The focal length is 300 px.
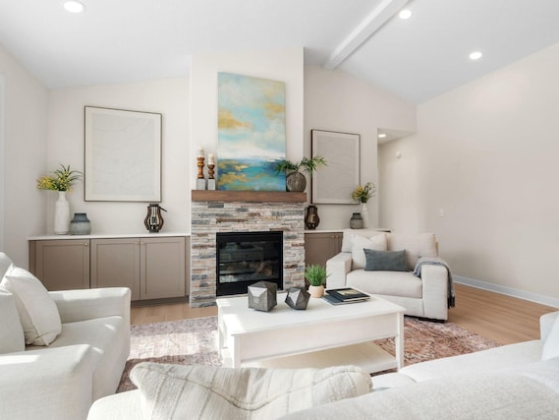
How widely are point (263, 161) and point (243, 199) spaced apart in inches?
23.2

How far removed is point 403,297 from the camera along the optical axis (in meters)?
3.01

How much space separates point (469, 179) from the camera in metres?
4.41

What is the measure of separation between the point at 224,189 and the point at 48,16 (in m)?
2.22

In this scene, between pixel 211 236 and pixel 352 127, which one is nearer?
pixel 211 236

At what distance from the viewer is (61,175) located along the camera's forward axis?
355cm

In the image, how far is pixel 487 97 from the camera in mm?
4132

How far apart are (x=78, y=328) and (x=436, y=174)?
16.9ft

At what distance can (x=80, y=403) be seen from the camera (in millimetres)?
1084

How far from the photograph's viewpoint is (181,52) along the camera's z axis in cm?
348

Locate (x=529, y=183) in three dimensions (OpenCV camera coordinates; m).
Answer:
(3.09, -0.33, 3.68)

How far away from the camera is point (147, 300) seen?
3.58 metres

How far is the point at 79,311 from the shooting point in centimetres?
186

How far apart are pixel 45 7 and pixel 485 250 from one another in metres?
5.54

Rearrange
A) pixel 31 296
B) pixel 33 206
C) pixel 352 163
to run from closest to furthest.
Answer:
pixel 31 296 → pixel 33 206 → pixel 352 163

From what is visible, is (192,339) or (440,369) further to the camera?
(192,339)

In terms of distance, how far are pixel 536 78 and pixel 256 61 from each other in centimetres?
344

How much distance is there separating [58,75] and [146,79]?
0.97 m

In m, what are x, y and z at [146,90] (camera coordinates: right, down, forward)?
(-1.78, -1.61, 3.96)

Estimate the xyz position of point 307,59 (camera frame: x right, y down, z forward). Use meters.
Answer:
(0.42, -2.32, 4.56)

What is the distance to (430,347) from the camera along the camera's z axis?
2.38 meters

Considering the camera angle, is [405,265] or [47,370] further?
[405,265]

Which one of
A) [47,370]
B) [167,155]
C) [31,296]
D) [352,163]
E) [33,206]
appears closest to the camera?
[47,370]
